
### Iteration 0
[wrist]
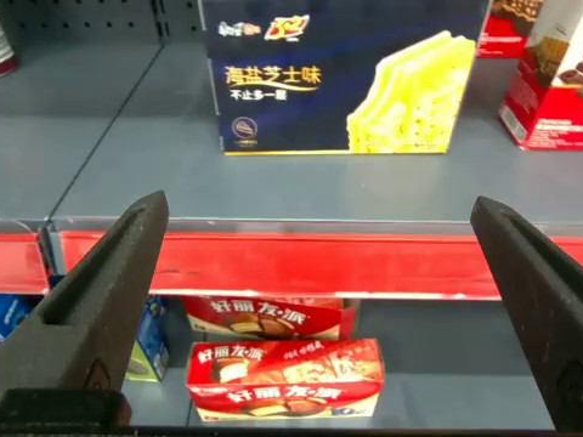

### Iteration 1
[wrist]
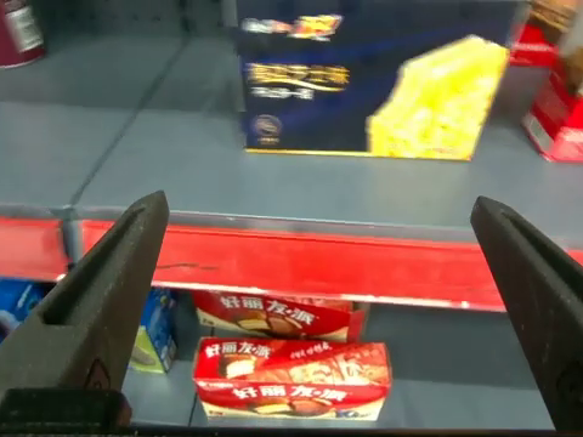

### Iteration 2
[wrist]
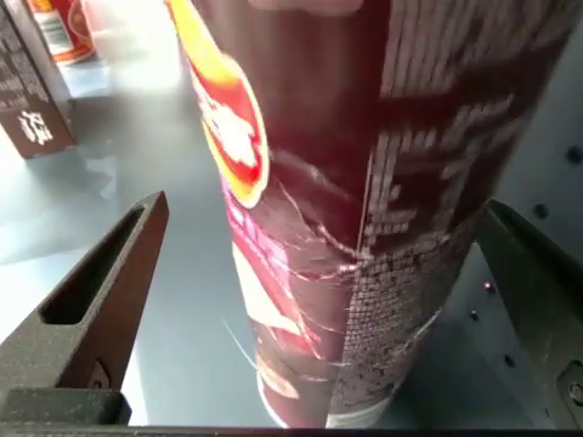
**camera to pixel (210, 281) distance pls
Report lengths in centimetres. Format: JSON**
{"answer_cm": 24.4}

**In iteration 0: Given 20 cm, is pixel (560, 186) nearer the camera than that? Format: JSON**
{"answer": false}

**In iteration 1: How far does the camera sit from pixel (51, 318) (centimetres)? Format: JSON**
{"answer_cm": 7.8}

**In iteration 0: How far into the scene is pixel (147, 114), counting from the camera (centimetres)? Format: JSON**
{"answer_cm": 33.3}

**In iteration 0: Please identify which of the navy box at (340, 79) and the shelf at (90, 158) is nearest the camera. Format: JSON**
{"answer": "navy box"}

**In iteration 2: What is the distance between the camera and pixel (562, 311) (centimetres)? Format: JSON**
{"answer_cm": 8.1}

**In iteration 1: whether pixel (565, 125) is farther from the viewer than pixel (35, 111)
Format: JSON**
{"answer": false}

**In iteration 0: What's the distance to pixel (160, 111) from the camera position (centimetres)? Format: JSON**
{"answer_cm": 33.8}

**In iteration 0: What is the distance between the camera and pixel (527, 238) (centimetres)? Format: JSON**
{"answer_cm": 10.1}

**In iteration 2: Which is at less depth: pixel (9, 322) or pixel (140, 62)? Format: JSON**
{"answer": "pixel (9, 322)"}

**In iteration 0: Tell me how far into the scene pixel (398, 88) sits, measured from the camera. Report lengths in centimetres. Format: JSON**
{"answer_cm": 25.3}

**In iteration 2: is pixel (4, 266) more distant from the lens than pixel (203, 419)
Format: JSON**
{"answer": true}

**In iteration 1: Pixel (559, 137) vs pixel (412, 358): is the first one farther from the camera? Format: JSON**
{"answer": false}

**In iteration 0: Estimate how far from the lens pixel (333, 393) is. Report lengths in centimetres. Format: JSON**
{"answer_cm": 46.5}

